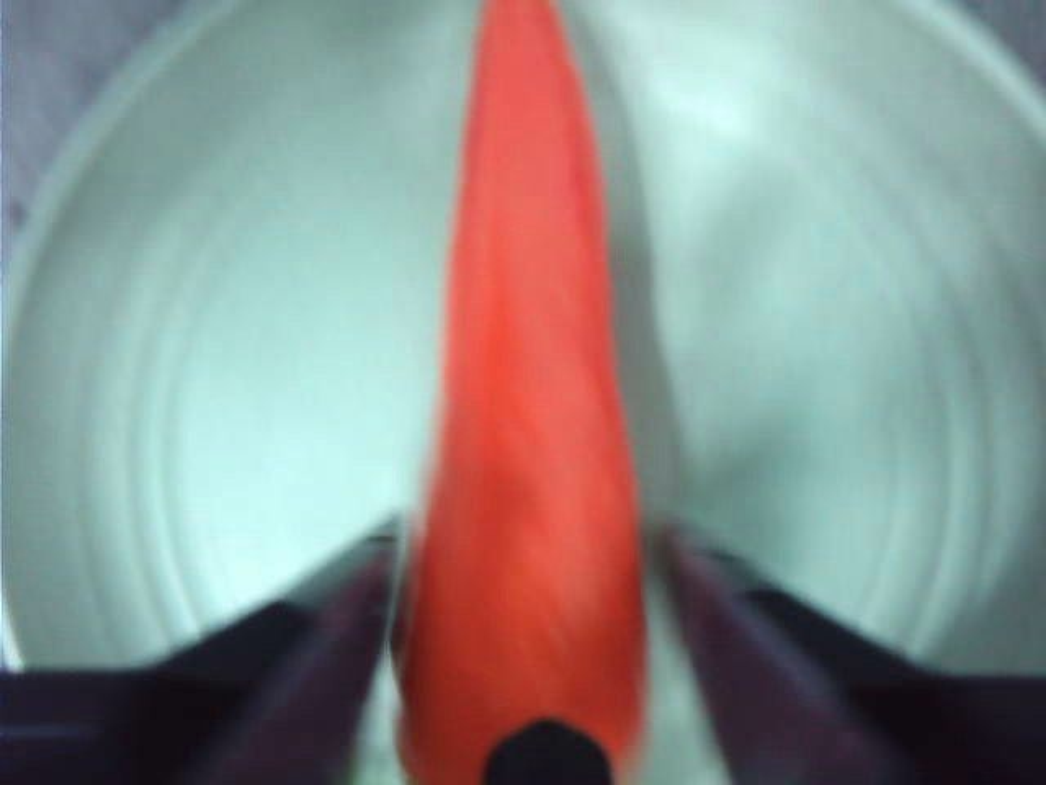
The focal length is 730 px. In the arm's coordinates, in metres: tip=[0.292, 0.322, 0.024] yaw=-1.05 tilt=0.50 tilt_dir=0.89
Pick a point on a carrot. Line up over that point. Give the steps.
Carrot: at (523, 408)
Spot straight below the gripper: (535, 532)
Offset right in the picture ≈ 0.003 m
Offset up in the picture ≈ 0.021 m
Picture right, in the arm's axes = (cos(yaw), sin(yaw)) = (cos(-1.05), sin(-1.05)) = (0.498, -0.867)
Picture up, in the arm's axes = (-sin(yaw), cos(yaw)) = (0.867, 0.498)
Move = offset right × picture right + offset up × picture up = 0.003 × (0.498, -0.867) + 0.021 × (0.867, 0.498) = (0.020, 0.008) m
Target = tip + move = (0.292, 0.322) + (0.020, 0.008) = (0.312, 0.330) m
Length of the move = √(0.020² + 0.008²) = 0.022 m
Lined up before the move (within 0.02 m)? 0.022 ≥ 0.02, so no
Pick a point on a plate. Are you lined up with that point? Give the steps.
Plate: at (196, 327)
Spot straight below the gripper: (535, 532)
Offset right in the picture ≈ -0.079 m
Offset up in the picture ≈ 0.042 m
Picture right, in the arm's axes = (cos(yaw), sin(yaw)) = (cos(-1.05), sin(-1.05)) = (0.498, -0.867)
Picture up, in the arm's axes = (-sin(yaw), cos(yaw)) = (0.867, 0.498)
Move = offset right × picture right + offset up × picture up = -0.079 × (0.498, -0.867) + 0.042 × (0.867, 0.498) = (-0.003, 0.089) m
Target = tip + move = (0.292, 0.322) + (-0.003, 0.089) = (0.289, 0.411) m
Length of the move = √((-0.003)² + 0.089²) = 0.089 m
Lined up (within 0.02 m)? 0.089 ≥ 0.02, so no
